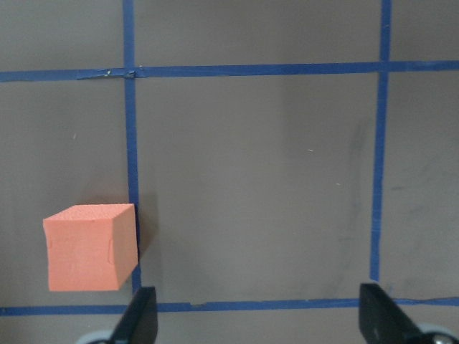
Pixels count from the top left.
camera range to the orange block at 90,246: 27.4 centimeters.
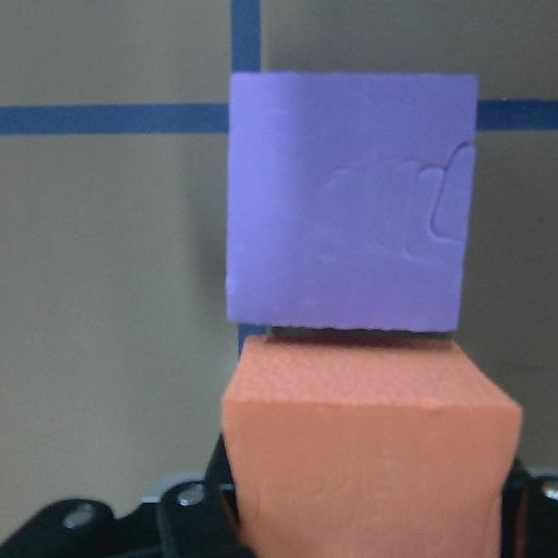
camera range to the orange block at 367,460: 11.7 centimeters.
